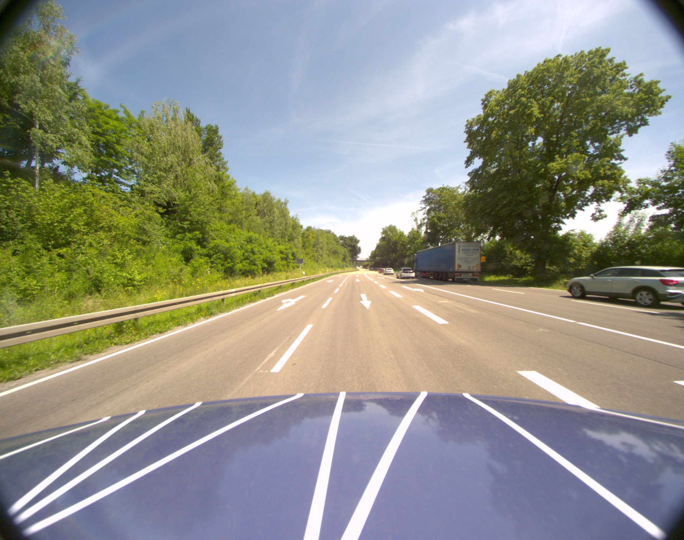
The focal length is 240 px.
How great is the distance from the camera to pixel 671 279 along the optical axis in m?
8.78

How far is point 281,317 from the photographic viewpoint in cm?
873

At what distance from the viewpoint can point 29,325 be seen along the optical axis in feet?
21.2

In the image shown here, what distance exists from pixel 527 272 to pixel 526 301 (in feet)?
66.0

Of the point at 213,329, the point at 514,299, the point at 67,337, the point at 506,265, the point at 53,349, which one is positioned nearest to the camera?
the point at 67,337

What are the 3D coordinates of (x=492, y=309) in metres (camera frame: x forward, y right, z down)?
(8.88, 5.49, 1.37)

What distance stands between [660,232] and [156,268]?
3119 cm

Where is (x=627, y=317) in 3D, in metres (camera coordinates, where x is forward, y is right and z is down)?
(7.47, 8.85, 1.40)

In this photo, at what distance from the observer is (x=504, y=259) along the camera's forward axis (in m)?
30.0

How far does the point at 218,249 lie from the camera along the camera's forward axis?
19.2 metres

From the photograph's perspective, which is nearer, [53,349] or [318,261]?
[53,349]

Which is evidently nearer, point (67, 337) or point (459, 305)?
point (67, 337)

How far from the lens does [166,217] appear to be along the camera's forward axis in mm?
20056

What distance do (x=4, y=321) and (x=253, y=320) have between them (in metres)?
6.06

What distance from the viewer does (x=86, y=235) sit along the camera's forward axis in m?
12.1

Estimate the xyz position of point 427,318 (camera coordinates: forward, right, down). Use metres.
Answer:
(8.08, 2.83, 1.54)

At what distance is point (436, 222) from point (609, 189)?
100ft

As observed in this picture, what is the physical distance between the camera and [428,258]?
105 ft

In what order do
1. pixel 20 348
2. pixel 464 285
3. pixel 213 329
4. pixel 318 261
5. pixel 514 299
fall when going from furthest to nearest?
pixel 318 261
pixel 464 285
pixel 514 299
pixel 213 329
pixel 20 348

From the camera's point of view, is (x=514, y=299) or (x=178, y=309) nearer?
(x=178, y=309)

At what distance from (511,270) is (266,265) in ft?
91.9

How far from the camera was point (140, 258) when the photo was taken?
48.5 ft

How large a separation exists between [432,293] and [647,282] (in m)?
8.20
